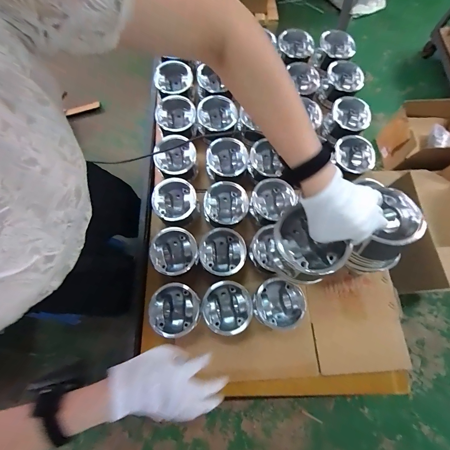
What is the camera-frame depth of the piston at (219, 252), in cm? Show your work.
Opposite edges: (222, 227), (222, 276)
Actual span across the line of sight ≈ 12.1 cm
Span in the image = 276 - 227 = 49 px
Focal length ≈ 260 px
Distance from the camera = focal length · actual span / span in the image = 260 · 12.1 / 49 = 64.2 cm
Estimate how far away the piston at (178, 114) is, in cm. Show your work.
Opposite edges: (154, 114), (196, 114)
Actual span across the line of sight ≈ 12.1 cm
Span in the image = 196 - 154 = 42 px
Distance from the camera = focal length · actual span / span in the image = 260 · 12.1 / 42 = 74.9 cm
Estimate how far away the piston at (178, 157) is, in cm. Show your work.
Opposite edges: (175, 134), (175, 177)
Actual span across the line of sight ≈ 11.8 cm
Span in the image = 177 - 134 = 43 px
Distance from the camera = focal length · actual span / span in the image = 260 · 11.8 / 43 = 71.3 cm
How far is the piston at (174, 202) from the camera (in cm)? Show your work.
Opposite edges: (174, 177), (174, 226)
Actual span across the line of sight ≈ 12.7 cm
Span in the image = 226 - 177 = 49 px
Distance from the camera = focal length · actual span / span in the image = 260 · 12.7 / 49 = 67.4 cm
